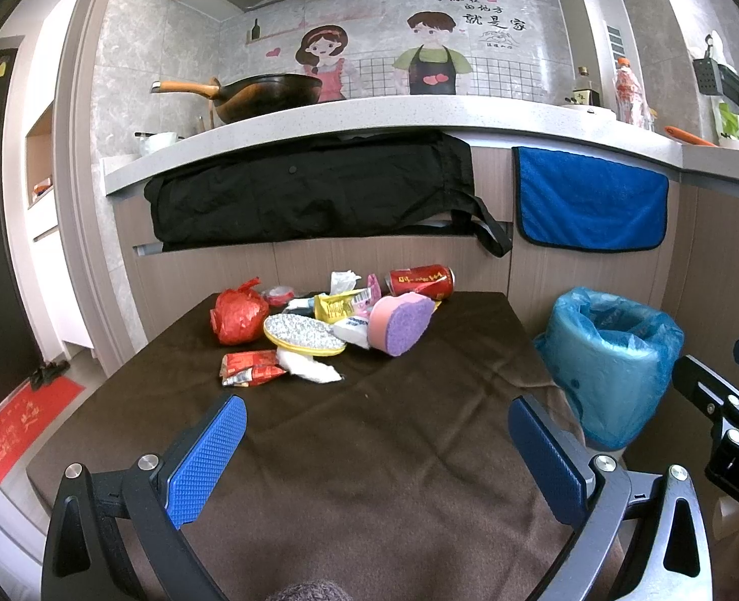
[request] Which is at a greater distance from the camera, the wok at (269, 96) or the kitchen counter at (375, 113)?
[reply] It's the wok.
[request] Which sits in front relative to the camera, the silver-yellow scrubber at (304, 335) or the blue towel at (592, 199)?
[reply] The silver-yellow scrubber, it seems.
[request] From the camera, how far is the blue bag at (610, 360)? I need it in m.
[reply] I'd say 0.316 metres.
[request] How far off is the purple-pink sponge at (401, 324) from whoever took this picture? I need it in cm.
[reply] About 34.3 centimetres.
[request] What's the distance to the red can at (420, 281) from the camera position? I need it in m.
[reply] That's 0.478 metres.
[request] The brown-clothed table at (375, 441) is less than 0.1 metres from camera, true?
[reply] no
